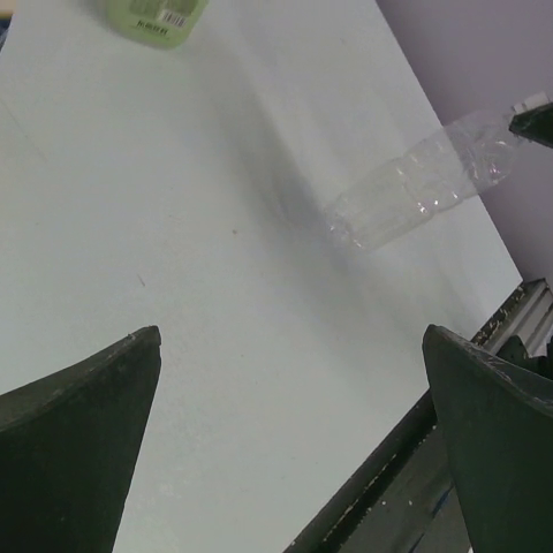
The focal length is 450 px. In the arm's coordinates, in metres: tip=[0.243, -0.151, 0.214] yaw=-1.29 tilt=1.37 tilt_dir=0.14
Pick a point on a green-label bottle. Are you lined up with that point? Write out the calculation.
Green-label bottle: at (163, 23)
Spot straight below the gripper: (110, 415)
Gap right in the picture: about -0.024 m (as if seen from straight overhead; perspective puts the point's pixel right of the landing spot)
Gap up in the picture: about 0.338 m
Picture right, in the arm's axes = (cos(yaw), sin(yaw)) = (cos(-1.29), sin(-1.29)) = (0.277, -0.961)
Picture up, in the arm's axes = (-sin(yaw), cos(yaw)) = (0.961, 0.277)
Move = gap right * picture right + gap up * picture up = -0.024 * (0.277, -0.961) + 0.338 * (0.961, 0.277) = (0.318, 0.117) m
Target = tip + move = (0.243, -0.151) + (0.318, 0.117) = (0.561, -0.034) m
Length of the move = sqrt(0.318^2 + 0.117^2) = 0.339 m
Lined up (within 0.02 m)? 0.339 >= 0.02, so no
